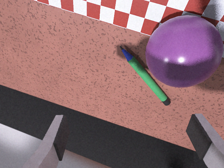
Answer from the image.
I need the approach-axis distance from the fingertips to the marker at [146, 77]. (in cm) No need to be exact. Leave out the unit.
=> 12
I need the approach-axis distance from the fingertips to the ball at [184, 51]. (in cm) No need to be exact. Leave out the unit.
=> 4
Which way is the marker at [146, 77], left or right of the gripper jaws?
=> right
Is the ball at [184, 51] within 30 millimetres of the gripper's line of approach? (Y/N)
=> N
